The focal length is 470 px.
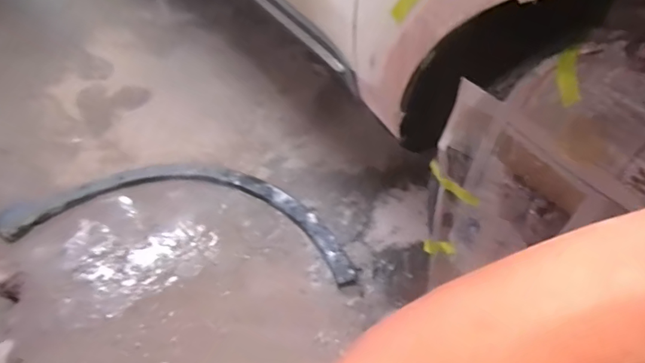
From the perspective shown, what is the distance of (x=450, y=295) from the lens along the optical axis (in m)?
0.230

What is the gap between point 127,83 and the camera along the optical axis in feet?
4.428

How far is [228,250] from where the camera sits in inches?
39.78

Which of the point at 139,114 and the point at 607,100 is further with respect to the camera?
the point at 139,114

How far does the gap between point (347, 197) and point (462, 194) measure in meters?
0.489

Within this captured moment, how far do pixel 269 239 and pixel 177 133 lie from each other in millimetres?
400

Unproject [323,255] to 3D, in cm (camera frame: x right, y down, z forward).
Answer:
(0.4, 15.8, 98.8)

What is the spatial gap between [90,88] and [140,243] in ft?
1.780

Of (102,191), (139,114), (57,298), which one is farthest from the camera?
(139,114)

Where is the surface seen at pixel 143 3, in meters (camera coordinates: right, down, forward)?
(-0.601, -0.598, 1.602)

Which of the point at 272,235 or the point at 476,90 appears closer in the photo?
the point at 476,90

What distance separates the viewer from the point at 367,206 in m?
1.081

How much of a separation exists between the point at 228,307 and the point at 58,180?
1.867 ft

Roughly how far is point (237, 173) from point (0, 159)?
631mm

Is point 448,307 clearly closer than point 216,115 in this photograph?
Yes

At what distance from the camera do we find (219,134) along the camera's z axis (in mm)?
1222

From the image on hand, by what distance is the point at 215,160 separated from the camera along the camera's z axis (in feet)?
3.877

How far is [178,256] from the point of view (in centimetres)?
101.1

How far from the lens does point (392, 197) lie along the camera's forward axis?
1.089 m

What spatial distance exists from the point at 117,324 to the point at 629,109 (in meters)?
0.924

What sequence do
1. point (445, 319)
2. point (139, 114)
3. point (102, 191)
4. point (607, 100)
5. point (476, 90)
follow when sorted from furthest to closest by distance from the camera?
point (139, 114) > point (102, 191) > point (476, 90) > point (607, 100) > point (445, 319)

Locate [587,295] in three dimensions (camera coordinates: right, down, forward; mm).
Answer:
(114, 49, 197)

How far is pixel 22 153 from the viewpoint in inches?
48.78
